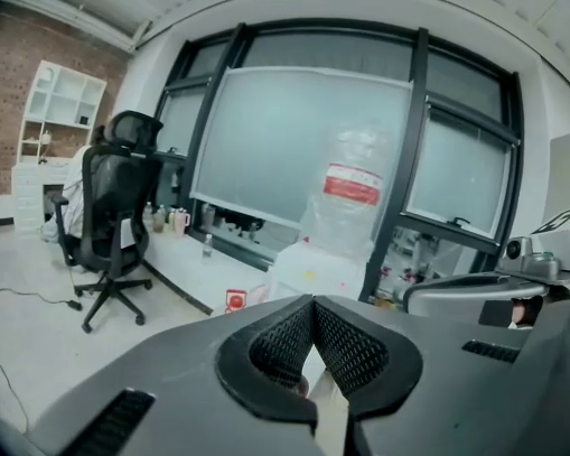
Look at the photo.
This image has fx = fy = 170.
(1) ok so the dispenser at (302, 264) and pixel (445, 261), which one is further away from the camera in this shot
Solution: pixel (445, 261)
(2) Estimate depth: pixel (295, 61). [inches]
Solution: 40.6 inches
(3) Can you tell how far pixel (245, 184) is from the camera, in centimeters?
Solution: 131.3 centimeters
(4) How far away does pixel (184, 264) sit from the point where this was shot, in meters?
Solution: 1.233 meters
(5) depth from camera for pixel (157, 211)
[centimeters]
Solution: 149.3 centimeters
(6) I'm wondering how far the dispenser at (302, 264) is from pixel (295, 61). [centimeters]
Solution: 158.4 centimeters
